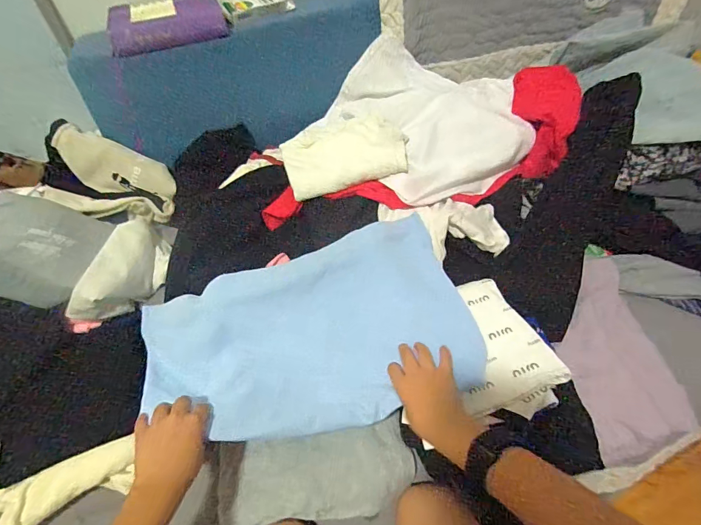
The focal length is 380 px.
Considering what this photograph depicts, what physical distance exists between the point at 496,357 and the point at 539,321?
122 mm

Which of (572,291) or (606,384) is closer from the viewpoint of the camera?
(606,384)

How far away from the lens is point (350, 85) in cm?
74.4

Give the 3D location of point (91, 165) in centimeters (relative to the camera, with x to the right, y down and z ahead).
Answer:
(-47.7, -17.9, 69.5)

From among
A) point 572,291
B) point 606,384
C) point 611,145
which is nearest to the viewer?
point 606,384

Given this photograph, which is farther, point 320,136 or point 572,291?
point 320,136

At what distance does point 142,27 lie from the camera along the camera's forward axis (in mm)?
627

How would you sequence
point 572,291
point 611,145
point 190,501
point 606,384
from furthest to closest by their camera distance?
point 611,145
point 572,291
point 606,384
point 190,501

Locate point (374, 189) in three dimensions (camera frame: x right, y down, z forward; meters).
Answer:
(0.041, -0.124, 0.649)

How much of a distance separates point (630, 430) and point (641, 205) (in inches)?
14.91

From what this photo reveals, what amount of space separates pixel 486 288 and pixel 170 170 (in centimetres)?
60.2

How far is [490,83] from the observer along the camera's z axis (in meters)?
0.703

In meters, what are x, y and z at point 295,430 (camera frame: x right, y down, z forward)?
(-0.067, 0.203, 0.466)

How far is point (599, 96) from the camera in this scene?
684 millimetres

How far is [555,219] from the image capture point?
657mm

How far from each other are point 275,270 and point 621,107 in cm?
64.1

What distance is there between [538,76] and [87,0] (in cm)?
89.5

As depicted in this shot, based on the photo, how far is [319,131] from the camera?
746 mm

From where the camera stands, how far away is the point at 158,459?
0.363 metres

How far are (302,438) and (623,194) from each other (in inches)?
25.74

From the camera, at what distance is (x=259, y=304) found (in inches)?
22.18

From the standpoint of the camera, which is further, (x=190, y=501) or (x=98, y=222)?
(x=98, y=222)

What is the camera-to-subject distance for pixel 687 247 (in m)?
0.650
